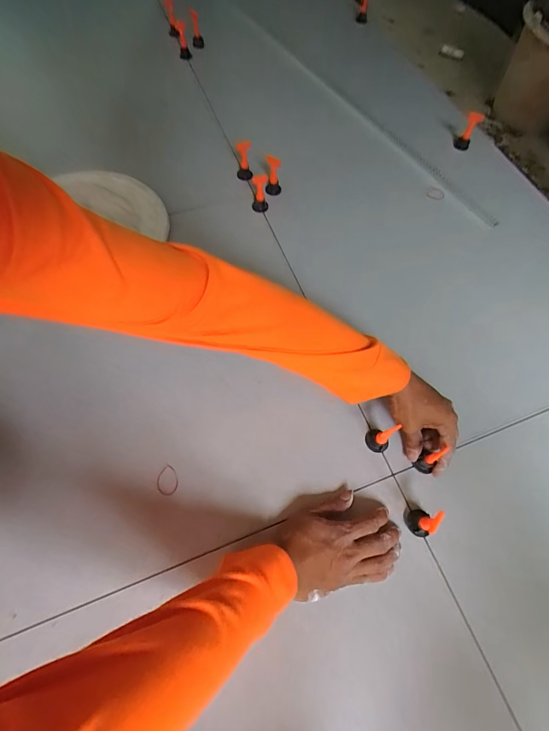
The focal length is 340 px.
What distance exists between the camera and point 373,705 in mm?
387

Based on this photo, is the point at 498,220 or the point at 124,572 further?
the point at 498,220

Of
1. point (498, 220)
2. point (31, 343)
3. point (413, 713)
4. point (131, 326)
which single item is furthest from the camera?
point (498, 220)

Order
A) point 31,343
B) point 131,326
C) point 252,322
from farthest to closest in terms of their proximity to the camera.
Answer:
point 31,343
point 252,322
point 131,326

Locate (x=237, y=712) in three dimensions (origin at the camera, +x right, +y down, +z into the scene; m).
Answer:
(-0.043, 0.405, 0.393)

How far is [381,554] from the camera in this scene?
1.348 feet

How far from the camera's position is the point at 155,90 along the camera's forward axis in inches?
32.76

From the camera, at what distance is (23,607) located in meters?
0.411

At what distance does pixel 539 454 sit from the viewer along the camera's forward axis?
0.507 meters

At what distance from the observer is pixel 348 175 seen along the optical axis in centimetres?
76.7

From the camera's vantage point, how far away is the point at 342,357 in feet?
1.292

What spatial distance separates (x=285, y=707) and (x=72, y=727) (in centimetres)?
30.2

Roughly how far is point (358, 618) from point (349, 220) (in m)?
0.800

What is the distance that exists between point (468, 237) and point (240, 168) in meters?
0.504

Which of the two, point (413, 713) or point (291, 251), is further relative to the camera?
point (291, 251)

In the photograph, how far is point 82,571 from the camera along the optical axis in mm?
427

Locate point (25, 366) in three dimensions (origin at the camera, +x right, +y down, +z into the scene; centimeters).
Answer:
(-35.9, 0.2, 48.5)

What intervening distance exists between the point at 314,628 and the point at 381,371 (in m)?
0.327

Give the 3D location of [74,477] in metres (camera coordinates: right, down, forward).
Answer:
(-0.274, 0.154, 0.461)

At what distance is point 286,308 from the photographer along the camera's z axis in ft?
1.153

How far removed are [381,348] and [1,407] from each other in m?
0.531

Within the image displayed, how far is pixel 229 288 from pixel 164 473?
299 mm

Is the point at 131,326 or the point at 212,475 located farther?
the point at 212,475
